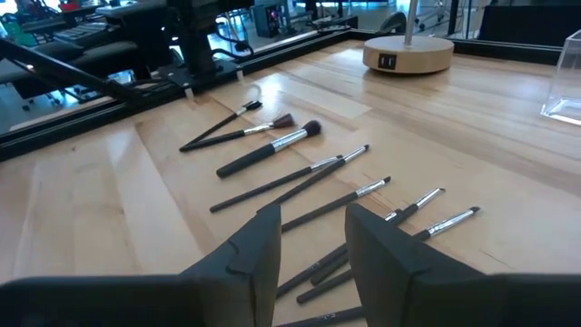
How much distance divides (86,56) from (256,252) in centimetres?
86.4

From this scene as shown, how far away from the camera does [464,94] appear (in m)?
0.387

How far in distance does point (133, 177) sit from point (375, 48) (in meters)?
0.403

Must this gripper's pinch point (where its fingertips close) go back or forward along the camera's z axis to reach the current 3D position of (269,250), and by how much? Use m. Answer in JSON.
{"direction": "back", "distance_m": 0.037}

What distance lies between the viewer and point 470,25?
2945 millimetres

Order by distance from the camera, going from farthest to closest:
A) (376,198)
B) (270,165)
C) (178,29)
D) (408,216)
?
(178,29) → (270,165) → (376,198) → (408,216)

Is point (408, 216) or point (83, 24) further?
point (83, 24)

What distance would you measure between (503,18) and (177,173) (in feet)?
8.275

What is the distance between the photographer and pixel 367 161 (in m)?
0.300

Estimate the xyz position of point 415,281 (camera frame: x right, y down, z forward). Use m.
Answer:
(0.026, 0.024, 0.060)

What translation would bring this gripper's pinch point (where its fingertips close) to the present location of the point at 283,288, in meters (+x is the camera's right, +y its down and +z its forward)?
(-0.013, 0.063, 0.085)

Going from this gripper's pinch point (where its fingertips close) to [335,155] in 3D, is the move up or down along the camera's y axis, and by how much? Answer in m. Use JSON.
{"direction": "up", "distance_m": 0.029}

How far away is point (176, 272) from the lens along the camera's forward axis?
0.221 m

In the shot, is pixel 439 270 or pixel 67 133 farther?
pixel 67 133

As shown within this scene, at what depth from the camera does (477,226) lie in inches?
8.46

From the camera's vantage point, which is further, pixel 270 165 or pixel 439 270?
pixel 270 165

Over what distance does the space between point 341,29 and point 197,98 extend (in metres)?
0.411

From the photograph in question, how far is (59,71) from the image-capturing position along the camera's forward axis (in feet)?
1.434

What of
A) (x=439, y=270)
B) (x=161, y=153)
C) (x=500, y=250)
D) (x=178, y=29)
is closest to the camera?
(x=439, y=270)

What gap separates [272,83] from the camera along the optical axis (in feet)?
1.759

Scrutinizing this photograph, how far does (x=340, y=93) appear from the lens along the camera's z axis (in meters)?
0.453

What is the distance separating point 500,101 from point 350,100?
0.606ft

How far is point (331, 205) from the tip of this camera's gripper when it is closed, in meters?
0.144

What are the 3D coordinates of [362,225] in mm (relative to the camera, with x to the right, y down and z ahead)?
(22, 18, 87)

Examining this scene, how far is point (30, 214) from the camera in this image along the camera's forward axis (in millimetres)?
312

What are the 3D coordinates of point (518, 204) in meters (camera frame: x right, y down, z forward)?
(0.180, 0.030, 0.226)

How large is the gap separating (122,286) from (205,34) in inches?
23.00
